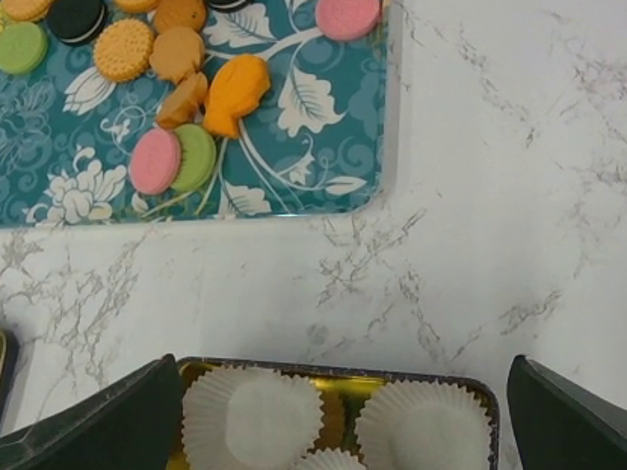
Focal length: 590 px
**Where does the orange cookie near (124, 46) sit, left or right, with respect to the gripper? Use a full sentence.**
In the photo, the orange cookie near (124, 46) is found to the left of the gripper.

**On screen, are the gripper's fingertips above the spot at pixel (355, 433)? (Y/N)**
Y.

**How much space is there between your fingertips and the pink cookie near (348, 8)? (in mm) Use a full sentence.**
The gap between the jaw tips and the pink cookie near (348, 8) is about 322 millimetres.

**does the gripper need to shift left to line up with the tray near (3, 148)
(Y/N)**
Y.

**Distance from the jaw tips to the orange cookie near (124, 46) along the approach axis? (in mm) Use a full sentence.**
Counting only the direction the gripper points, the orange cookie near (124, 46) is ahead of the jaw tips by 329 millimetres.

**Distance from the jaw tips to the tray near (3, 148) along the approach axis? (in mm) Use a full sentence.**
Along the gripper's pointing direction, the tray near (3, 148) lies ahead of the fingertips by 290 millimetres.

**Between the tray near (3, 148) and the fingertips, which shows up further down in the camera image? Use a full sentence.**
In the camera image, the fingertips appear further down.

